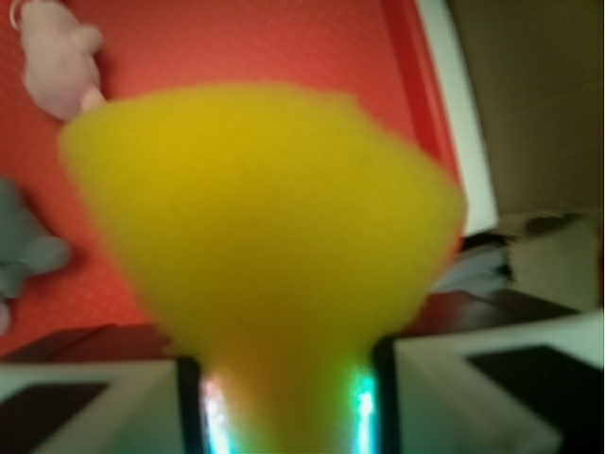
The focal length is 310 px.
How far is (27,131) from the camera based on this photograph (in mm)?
161

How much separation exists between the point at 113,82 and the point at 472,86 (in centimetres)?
23.9

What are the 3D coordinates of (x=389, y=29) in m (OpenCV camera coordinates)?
(0.068, -0.133, 0.198)

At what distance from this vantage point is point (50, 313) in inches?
6.58

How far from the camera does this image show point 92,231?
170 millimetres

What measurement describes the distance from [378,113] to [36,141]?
20.4 cm

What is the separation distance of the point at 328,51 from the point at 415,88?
0.06 meters

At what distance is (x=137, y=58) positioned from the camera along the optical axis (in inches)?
6.74

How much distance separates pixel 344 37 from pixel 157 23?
11.4cm

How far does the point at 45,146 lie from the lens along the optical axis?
0.536 feet

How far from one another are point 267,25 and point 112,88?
9.9 centimetres

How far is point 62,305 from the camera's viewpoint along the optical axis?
0.552ft

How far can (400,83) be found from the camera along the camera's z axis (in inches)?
7.95

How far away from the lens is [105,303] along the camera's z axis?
17.2 centimetres

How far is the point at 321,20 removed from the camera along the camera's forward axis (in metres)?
0.19

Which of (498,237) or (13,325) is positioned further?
(498,237)

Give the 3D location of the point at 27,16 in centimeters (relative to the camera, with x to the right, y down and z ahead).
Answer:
(-12.6, -10.5, 13.1)

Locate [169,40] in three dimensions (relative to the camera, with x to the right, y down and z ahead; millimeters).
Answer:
(-68, -111, 174)

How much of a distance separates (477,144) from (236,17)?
0.18m
